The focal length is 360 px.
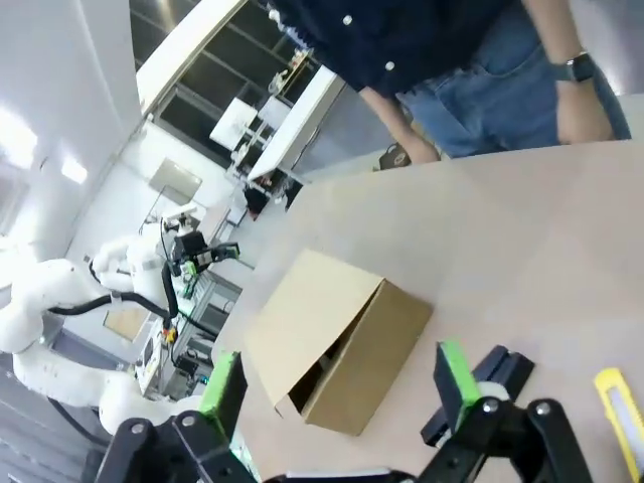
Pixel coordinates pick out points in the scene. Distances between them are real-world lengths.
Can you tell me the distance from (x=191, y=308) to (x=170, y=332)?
0.22 meters

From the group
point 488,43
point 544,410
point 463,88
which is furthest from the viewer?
point 463,88

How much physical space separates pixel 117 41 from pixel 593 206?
375.3 cm

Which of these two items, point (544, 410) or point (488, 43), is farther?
point (488, 43)

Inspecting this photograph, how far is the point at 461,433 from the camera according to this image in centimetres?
8.8

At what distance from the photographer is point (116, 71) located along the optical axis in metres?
3.11

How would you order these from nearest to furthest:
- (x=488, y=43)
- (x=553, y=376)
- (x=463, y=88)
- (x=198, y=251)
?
(x=553, y=376)
(x=488, y=43)
(x=463, y=88)
(x=198, y=251)

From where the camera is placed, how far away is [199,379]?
210.6cm

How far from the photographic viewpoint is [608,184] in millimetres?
282

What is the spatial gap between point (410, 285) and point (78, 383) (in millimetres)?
844

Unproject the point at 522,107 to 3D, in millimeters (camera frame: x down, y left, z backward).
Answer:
(-211, -298, -453)

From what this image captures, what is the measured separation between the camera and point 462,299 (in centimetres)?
38.9

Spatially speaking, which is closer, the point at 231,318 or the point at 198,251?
the point at 198,251

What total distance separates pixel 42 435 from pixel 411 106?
4133 millimetres

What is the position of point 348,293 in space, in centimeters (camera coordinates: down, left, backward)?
(5.2, -3.2, -43.0)

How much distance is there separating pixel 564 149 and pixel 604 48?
5.753ft

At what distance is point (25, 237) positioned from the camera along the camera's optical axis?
304.3 centimetres

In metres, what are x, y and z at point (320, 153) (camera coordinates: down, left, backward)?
(-1.136, 0.013, -4.199)

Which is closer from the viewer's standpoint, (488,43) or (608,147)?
(608,147)

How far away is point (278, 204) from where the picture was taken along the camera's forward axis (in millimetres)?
4386

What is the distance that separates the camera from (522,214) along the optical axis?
37.1 cm

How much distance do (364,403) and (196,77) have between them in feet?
20.93

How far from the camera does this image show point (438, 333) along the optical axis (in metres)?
0.39
